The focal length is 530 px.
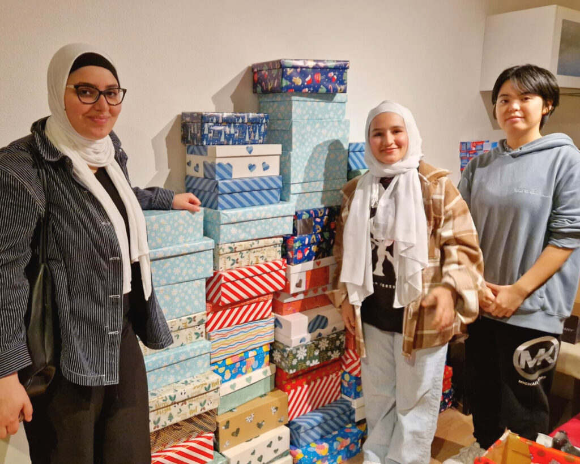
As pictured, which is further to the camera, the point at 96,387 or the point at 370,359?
the point at 370,359

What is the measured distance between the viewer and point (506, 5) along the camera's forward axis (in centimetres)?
314

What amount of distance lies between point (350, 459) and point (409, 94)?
5.81 feet

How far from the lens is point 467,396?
8.02ft

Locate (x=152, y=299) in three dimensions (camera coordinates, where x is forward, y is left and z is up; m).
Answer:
(1.40, 0.37, -0.18)

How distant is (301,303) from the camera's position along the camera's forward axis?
6.78ft

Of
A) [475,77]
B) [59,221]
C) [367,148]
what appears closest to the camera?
[59,221]

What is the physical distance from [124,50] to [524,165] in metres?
1.36

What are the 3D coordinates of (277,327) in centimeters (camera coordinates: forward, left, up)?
(204, 5, -37)

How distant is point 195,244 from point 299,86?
666 millimetres

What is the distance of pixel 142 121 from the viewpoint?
1.77 m

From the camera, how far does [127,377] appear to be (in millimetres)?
1313

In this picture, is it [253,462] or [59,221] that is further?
[253,462]

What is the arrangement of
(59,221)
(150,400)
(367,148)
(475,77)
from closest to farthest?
(59,221), (150,400), (367,148), (475,77)

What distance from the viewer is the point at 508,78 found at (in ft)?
5.87

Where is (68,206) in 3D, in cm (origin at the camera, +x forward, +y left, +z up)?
(116, 49, 6)

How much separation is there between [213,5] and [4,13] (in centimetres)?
69

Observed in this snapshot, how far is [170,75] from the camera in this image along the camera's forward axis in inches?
71.4

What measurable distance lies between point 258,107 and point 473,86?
5.34 feet

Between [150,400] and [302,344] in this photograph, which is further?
[302,344]

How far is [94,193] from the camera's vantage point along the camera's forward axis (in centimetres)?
118

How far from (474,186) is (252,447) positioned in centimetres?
124

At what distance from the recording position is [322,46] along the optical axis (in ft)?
7.41
